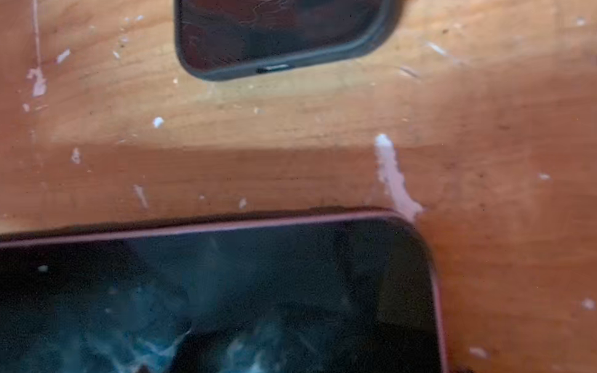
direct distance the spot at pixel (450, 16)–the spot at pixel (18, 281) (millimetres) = 134
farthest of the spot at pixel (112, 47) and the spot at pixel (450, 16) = spot at pixel (112, 47)
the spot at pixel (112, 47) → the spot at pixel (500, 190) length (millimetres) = 149
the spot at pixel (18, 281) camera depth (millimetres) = 118
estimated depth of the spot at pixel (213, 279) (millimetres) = 103
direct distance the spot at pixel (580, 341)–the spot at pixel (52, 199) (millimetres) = 195
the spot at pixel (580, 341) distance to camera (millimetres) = 88
